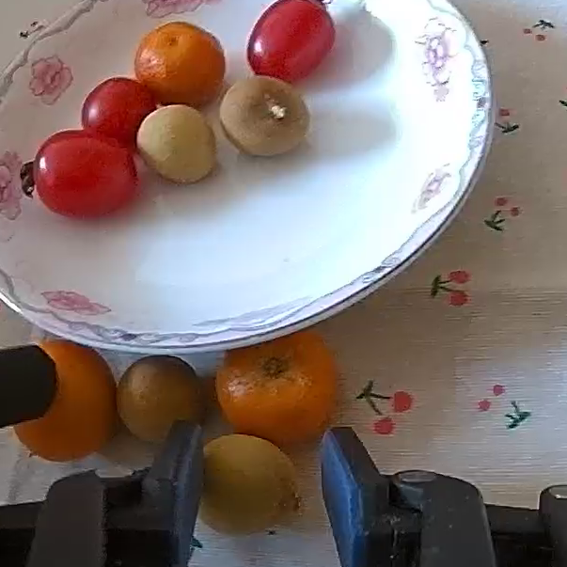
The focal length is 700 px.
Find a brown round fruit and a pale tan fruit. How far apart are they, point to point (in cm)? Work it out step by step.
Brown round fruit: at (262, 116), depth ~ 22.3 cm
Pale tan fruit: at (174, 141), depth ~ 22.8 cm
Gap across the image ~ 3.0 cm
Depth gap = 22.8 - 22.3 = 0.5 cm
Straight-line distance = sqrt(gap across the image**2 + depth gap**2) = sqrt(3.0**2 + 0.5**2) = 3.0 cm
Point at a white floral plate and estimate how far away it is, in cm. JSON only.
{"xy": [258, 251], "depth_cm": 22.2}
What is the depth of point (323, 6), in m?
0.262
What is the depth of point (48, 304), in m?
0.200
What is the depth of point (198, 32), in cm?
24.5
